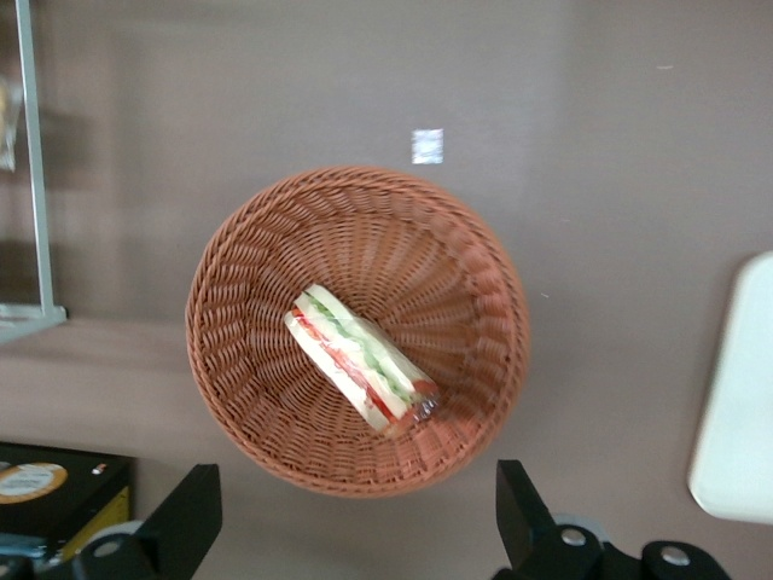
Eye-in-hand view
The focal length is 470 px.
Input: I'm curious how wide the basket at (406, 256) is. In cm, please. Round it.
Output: 29
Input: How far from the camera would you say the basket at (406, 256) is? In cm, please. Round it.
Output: 43
